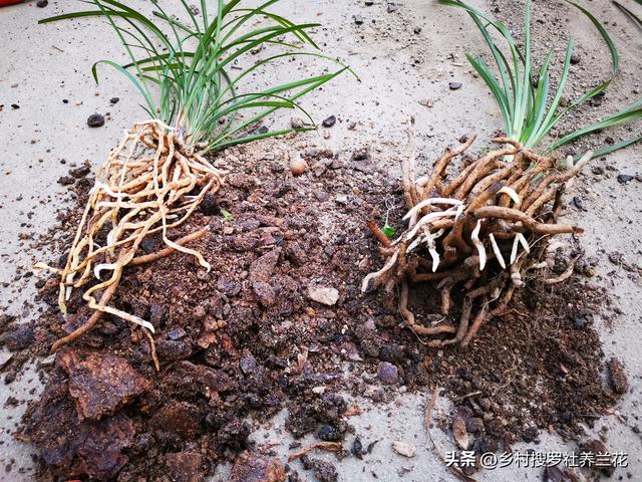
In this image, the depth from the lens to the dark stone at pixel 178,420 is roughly 55.3 cm.
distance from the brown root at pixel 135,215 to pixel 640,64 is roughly 57.3 cm
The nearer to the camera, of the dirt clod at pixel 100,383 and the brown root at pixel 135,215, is the dirt clod.
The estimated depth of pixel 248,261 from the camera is 61.9 cm.
